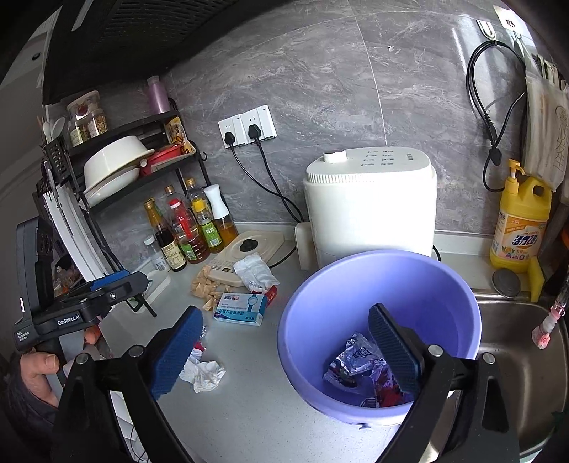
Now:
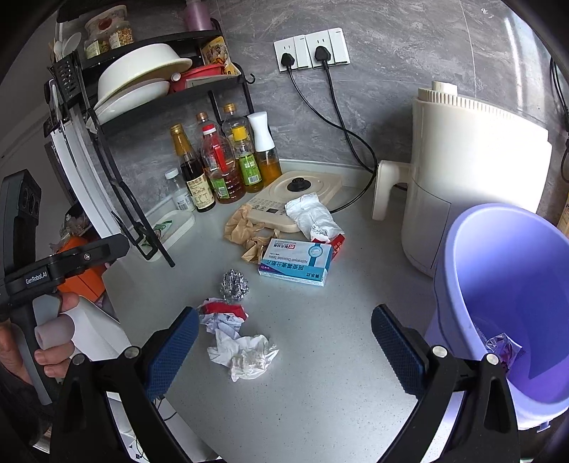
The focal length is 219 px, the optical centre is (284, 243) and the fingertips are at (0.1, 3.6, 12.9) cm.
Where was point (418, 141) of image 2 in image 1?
[309, 211]
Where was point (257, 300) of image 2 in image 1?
[212, 337]
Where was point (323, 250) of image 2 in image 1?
[257, 299]
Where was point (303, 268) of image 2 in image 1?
[243, 313]
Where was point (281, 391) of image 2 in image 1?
[227, 399]
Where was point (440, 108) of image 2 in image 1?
[316, 187]
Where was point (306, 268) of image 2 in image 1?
[246, 313]
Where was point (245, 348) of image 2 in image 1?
[203, 370]
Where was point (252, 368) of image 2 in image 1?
[207, 382]
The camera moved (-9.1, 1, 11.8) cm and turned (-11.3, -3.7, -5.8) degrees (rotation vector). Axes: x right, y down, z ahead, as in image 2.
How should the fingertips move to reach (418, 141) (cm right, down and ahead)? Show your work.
In image 1: (309, 211)
Lens distortion: too large to triangulate
Estimated depth ≈ 20.8 cm
Right of the camera ≈ 16.2 cm
Down from the camera ≈ -12.4 cm
From the fingertips = (right, down, depth) - fingertips = (16.2, -12.4, 20.8) - (0.1, 3.6, 12.9) = (16.1, -16.0, 7.9) cm
Between the fingers? no
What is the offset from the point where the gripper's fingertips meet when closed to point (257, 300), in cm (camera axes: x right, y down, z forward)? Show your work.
In image 1: (212, 337)
Lens distortion: too large to triangulate
Estimated depth ≈ 32.1 cm
Right of the camera ≈ -4.1 cm
Down from the camera ≈ 8.5 cm
From the fingertips = (right, down, depth) - fingertips = (-4.1, 8.5, 32.1) - (0.1, 3.6, 12.9) = (-4.2, 4.9, 19.2) cm
Between the fingers? no
